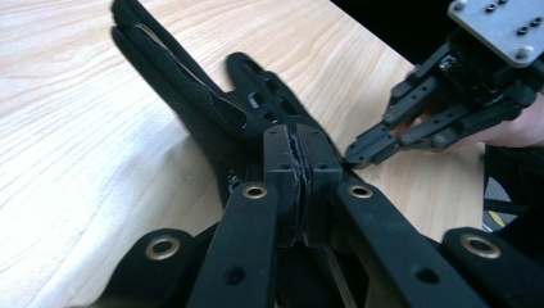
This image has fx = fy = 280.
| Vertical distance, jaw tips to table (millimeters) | 81 |
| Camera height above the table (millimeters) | 165 |
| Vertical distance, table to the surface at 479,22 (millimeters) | 130 |
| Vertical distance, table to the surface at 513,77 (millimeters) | 118 |
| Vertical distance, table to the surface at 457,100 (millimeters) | 86 |
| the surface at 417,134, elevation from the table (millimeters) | 61 |
